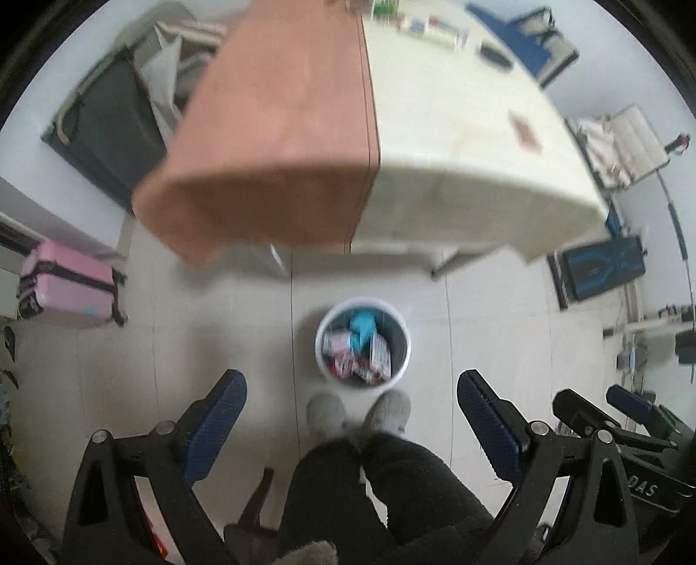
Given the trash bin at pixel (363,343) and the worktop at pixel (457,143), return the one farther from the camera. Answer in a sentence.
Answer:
The trash bin lies farther out.
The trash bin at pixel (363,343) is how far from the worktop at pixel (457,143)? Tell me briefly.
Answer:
Looks like 58.3 centimeters.
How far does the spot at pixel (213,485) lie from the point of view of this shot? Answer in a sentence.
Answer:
The depth is 77.9 centimeters.
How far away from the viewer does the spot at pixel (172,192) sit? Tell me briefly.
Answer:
Somewhere near 27.5 centimeters.
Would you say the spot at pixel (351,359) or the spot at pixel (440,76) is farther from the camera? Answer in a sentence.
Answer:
The spot at pixel (351,359) is the farther one.
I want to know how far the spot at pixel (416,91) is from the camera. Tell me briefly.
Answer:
31.2 centimeters, roughly.
